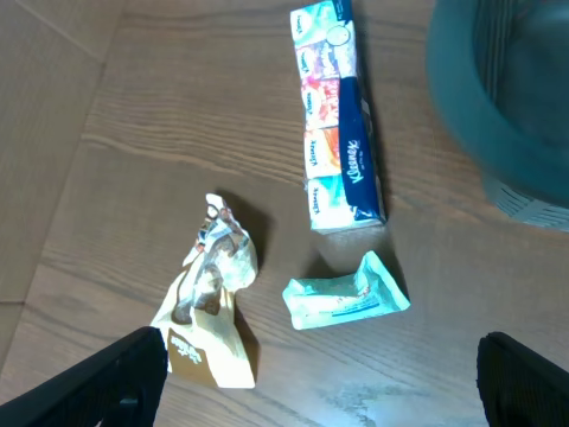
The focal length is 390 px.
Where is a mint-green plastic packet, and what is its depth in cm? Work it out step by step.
Location: (327, 301)
Endpoints: (290, 314), (392, 278)
Span in the image = sqrt((392 - 290)^2 + (314 - 278)^2) = 108 px
Actual span: about 11.4 cm
Depth = focal length * actual span / span in the image = 390 * 11.4 / 108 = 41.2 cm
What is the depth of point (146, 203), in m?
0.53
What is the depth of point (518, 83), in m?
0.39
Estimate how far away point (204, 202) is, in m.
0.51
